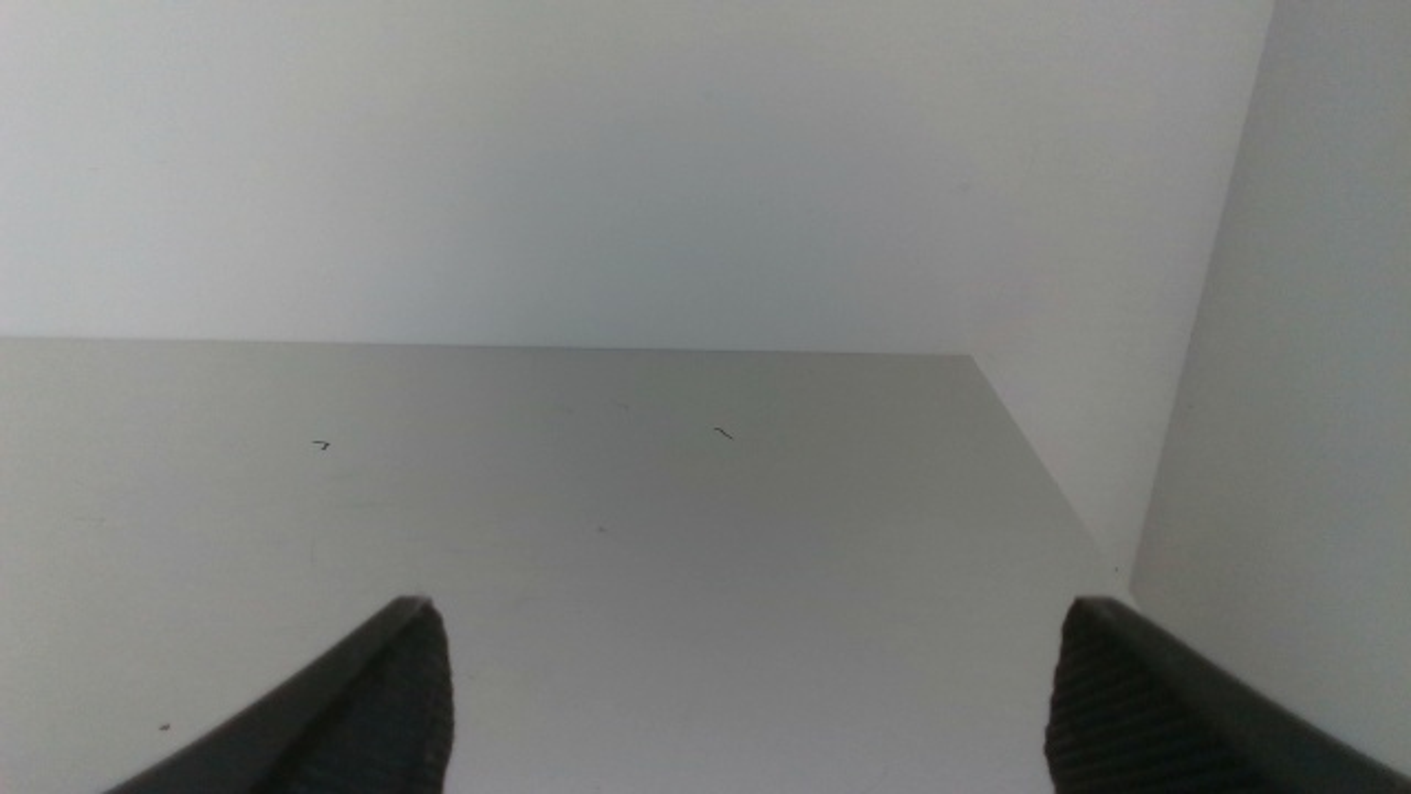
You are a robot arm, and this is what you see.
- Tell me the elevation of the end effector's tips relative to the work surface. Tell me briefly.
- The drop is 0.182m.
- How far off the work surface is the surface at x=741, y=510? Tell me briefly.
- It's 0.000m up.
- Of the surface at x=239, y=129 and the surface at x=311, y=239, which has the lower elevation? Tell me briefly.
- The surface at x=311, y=239 is lower.
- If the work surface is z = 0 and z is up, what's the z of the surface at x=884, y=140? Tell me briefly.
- It's 0.145m up.
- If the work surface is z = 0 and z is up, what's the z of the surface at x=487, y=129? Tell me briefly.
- It's 0.144m up.
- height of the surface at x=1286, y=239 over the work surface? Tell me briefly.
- It's 0.110m up.
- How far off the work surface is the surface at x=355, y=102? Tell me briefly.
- It's 0.158m up.
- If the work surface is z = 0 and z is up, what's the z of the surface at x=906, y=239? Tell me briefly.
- It's 0.082m up.
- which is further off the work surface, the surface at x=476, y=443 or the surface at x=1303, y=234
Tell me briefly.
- It's the surface at x=1303, y=234.
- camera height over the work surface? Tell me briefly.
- It's 0.261m up.
